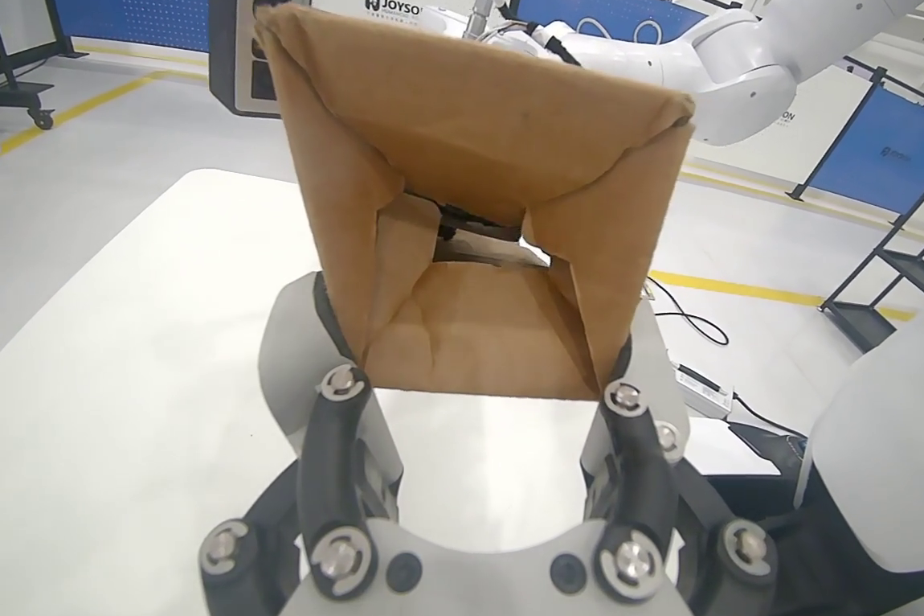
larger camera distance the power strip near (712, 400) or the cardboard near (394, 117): power strip
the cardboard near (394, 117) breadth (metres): 0.08
